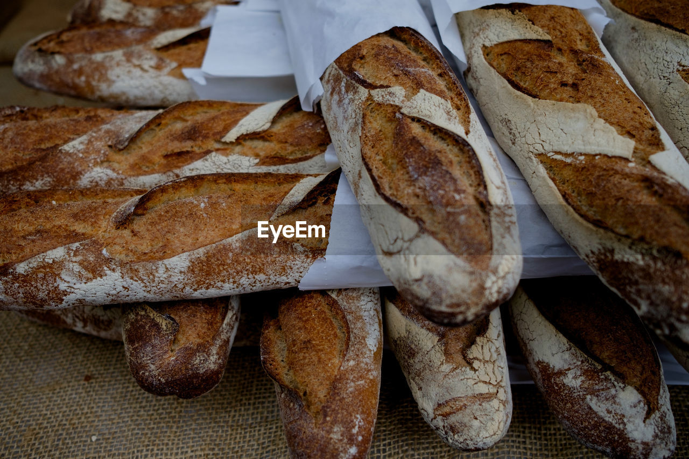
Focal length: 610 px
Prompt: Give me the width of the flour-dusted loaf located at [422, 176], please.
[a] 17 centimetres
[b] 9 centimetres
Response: [b] 9 centimetres

